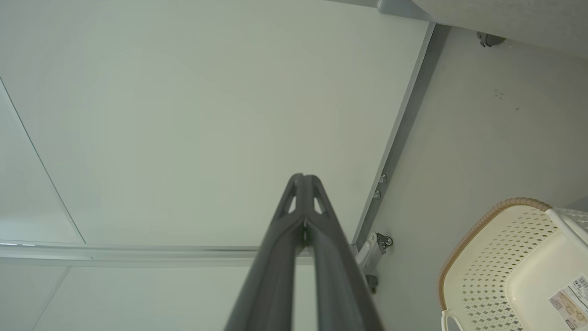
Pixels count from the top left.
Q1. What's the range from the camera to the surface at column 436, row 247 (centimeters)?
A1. About 73 centimeters from the camera.

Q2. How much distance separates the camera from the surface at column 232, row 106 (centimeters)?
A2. It's 77 centimeters away.

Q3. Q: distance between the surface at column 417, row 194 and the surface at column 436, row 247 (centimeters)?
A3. Around 17 centimeters.

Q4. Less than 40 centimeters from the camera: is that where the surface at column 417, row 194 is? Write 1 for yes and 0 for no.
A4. 0

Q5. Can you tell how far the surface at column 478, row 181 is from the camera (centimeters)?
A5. 59 centimeters or so.

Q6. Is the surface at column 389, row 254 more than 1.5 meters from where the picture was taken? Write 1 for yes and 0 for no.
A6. 0

